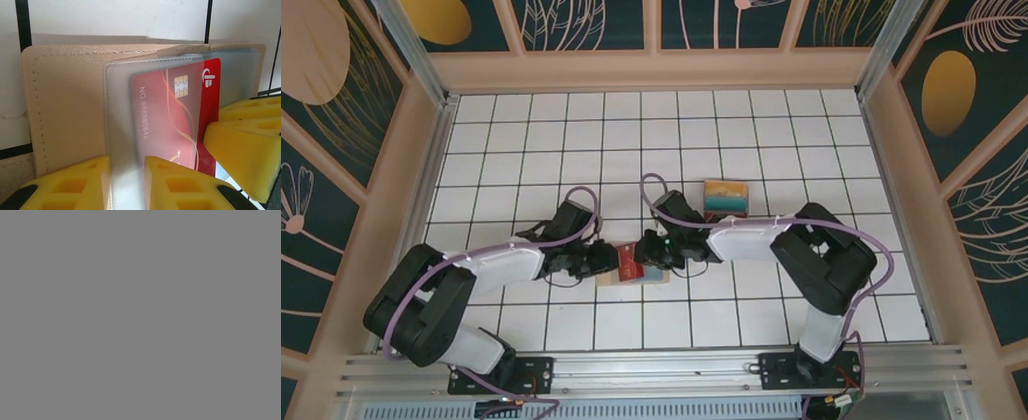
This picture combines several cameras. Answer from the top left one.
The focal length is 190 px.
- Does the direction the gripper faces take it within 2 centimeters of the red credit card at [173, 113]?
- No.
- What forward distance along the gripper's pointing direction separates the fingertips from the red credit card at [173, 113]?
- 1.6 centimeters.
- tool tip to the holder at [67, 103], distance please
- 4.3 centimeters.
